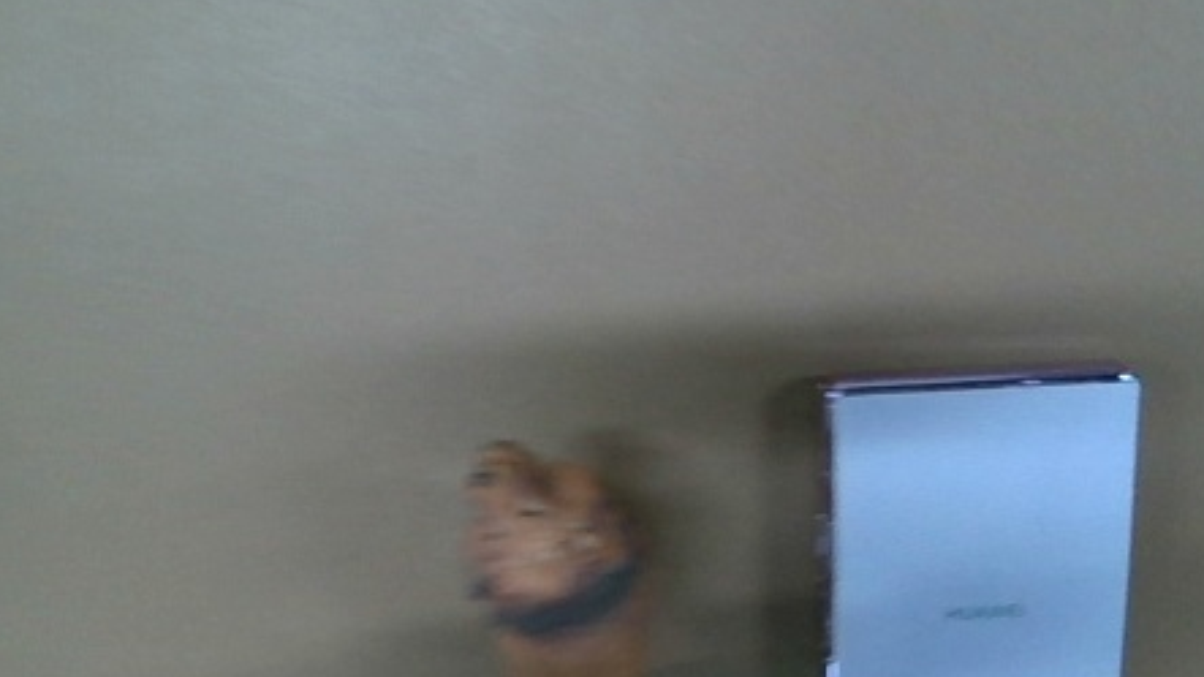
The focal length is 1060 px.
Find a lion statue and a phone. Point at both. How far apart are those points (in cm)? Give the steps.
Lion statue: pixel (558, 645), depth ≈ 22.3 cm
Phone: pixel (977, 539), depth ≈ 26.0 cm
Difference in the image plane ≈ 10.2 cm
Depth difference = 26.0 − 22.3 = 3.7 cm
Straight-line distance = √(difference in the image plane² + depth difference²) = √(10.2² + 3.7²) = 10.9 cm
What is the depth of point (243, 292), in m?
0.26
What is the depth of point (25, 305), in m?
0.26
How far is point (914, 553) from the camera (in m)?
0.26
